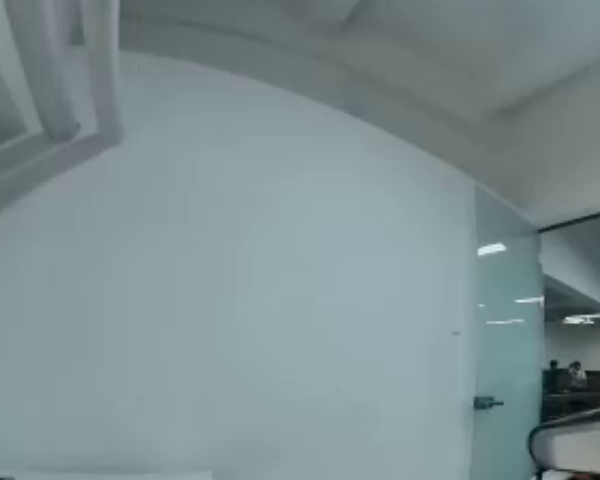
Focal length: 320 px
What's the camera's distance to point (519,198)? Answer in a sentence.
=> The estimated depth of point (519,198) from the camera is 89.5 inches.
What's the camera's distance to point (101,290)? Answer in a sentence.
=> The estimated depth of point (101,290) from the camera is 41.0 inches.
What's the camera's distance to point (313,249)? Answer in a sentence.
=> The estimated depth of point (313,249) from the camera is 54.7 inches.
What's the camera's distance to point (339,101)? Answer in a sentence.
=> The estimated depth of point (339,101) from the camera is 74.8 inches.
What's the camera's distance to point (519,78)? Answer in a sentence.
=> The estimated depth of point (519,78) from the camera is 90.1 inches.
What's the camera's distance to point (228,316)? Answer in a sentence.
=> The estimated depth of point (228,316) from the camera is 46.0 inches.
